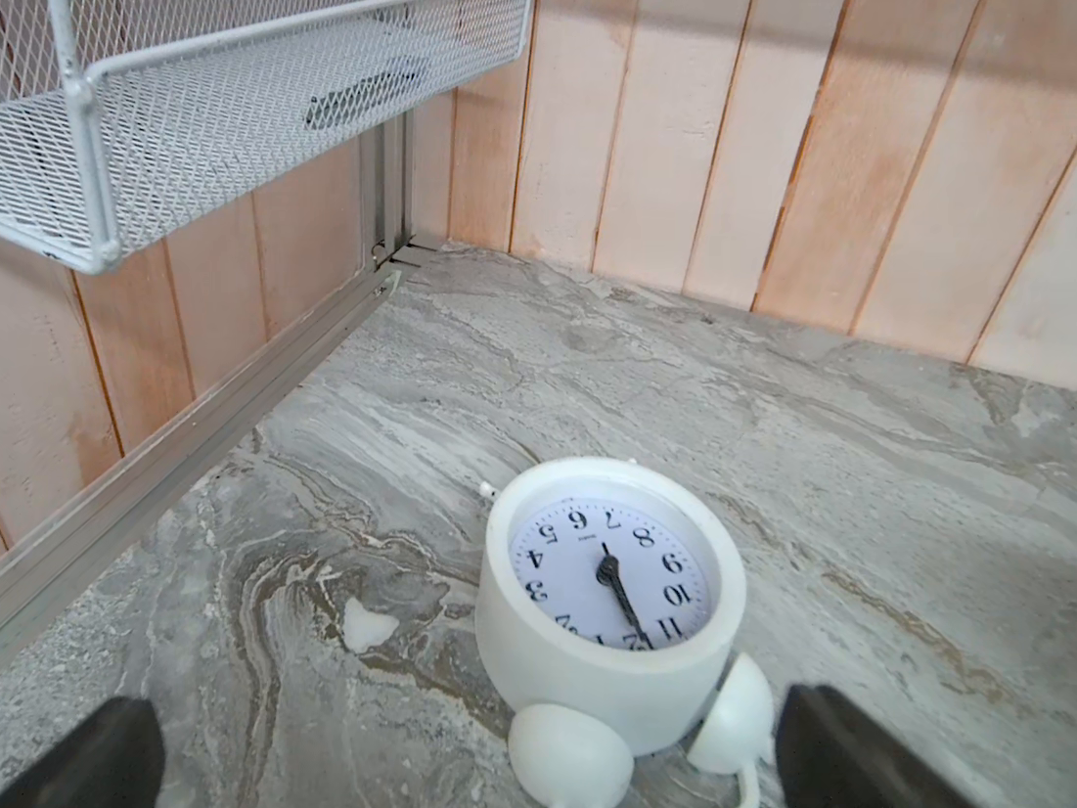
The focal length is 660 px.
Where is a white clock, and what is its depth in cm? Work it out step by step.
Location: (613, 581)
Edge pixels: (497, 688), (736, 633)
Size in the image = √((736 − 497)² + (688 − 633)²) = 245 px
True size ≈ 7.6 cm
Distance = focal length × true size / size in the image = 660 × 7.6 / 245 = 20.5 cm
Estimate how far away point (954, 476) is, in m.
0.325
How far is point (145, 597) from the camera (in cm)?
24.5
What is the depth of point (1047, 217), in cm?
38.6
